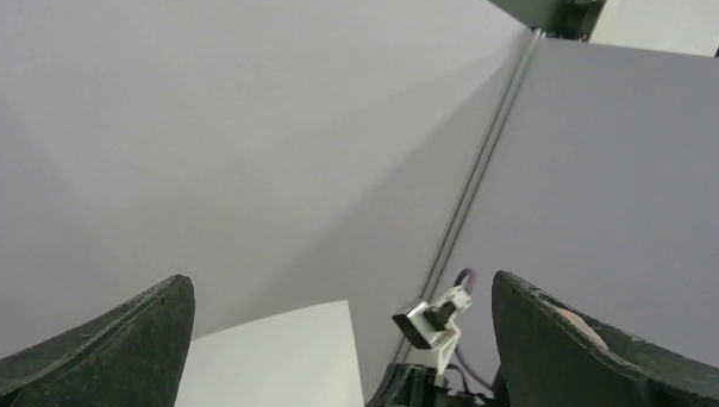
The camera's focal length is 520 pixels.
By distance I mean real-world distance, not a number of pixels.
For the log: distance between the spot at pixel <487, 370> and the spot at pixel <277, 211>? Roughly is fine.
The distance is about 55cm.

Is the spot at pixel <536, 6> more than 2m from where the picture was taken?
Yes.

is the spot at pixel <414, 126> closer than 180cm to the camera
Yes.

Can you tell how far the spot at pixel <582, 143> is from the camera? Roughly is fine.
It's about 103cm away.

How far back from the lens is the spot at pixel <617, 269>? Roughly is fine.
Approximately 92cm.

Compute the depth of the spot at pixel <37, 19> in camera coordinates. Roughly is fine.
Maybe 63cm.

